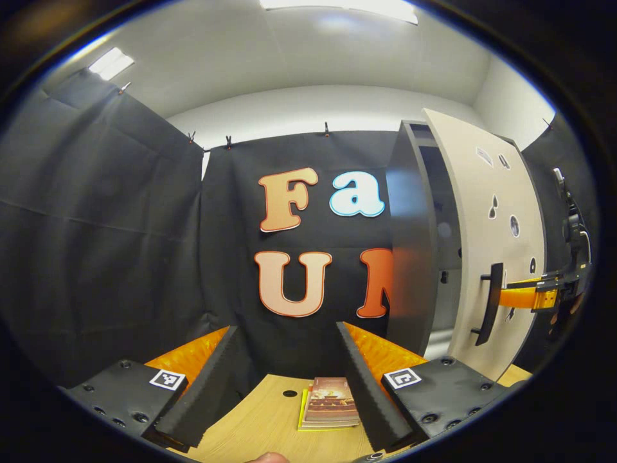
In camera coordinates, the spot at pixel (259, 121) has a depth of 63.7 in.
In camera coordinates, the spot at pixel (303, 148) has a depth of 38.1 in.
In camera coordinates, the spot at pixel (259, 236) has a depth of 34.2 in.
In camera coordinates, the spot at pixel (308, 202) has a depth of 34.0 in.
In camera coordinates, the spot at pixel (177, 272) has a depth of 27.5 in.
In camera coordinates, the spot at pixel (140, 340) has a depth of 16.4 in.
